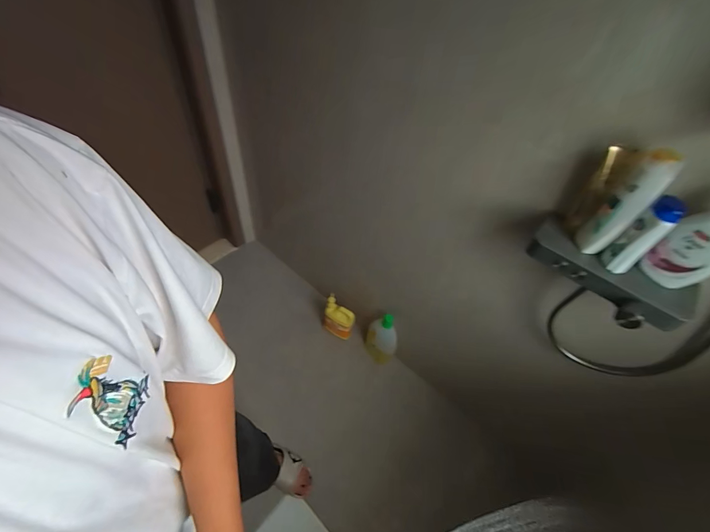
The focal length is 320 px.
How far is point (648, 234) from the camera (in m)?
0.567
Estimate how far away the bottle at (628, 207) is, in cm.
59.0
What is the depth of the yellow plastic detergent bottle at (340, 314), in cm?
160.9
